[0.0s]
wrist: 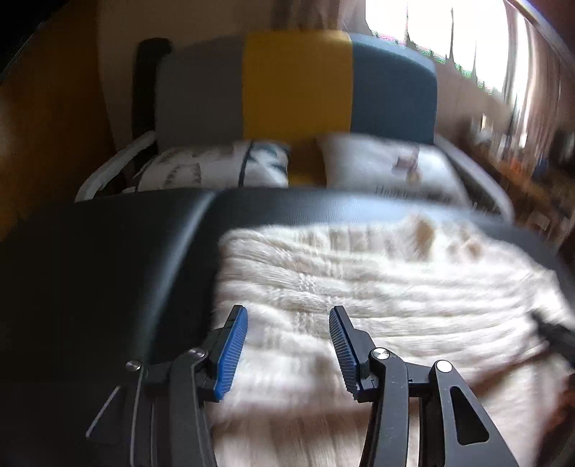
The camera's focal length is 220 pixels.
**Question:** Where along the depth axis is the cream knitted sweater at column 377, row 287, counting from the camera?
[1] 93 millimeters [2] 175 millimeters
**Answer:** 2

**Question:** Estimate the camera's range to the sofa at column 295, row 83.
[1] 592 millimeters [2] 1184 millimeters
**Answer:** 1

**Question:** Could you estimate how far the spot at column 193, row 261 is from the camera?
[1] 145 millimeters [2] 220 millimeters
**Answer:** 2

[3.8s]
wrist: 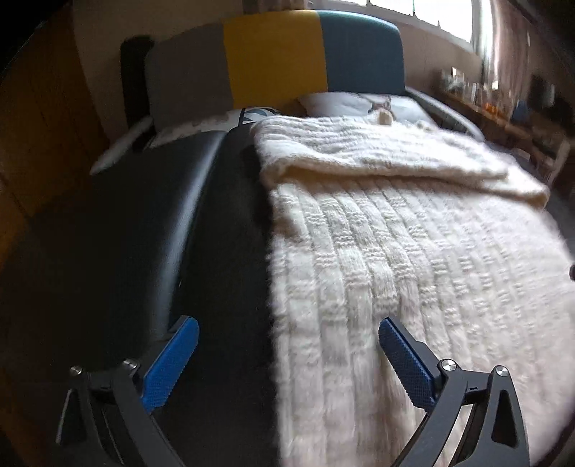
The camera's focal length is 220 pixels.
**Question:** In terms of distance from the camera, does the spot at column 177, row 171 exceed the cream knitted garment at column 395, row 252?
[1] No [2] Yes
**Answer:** 2

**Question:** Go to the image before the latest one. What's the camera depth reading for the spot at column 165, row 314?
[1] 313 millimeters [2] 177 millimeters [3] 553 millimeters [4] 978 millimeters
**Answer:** 2

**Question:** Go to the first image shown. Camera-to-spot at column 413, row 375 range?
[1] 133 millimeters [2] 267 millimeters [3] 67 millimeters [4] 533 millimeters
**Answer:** 3

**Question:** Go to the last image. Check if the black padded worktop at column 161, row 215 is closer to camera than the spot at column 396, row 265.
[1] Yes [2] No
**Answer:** 2

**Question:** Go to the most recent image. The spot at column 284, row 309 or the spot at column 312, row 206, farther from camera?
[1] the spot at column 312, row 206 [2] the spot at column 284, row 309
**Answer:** 1

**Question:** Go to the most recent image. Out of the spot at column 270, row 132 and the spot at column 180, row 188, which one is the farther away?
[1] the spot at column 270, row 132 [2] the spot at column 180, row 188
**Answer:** 2

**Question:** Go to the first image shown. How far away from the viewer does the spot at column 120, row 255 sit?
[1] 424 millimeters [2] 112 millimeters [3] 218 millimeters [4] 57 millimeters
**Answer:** 3

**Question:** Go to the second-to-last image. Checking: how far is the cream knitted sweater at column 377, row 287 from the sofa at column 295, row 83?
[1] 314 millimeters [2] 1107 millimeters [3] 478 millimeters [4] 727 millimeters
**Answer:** 4

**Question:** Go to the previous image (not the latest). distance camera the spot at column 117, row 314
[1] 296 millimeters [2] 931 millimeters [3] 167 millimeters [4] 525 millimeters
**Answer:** 3

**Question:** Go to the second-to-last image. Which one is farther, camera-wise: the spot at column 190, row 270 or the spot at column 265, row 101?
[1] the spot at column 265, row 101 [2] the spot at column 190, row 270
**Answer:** 1

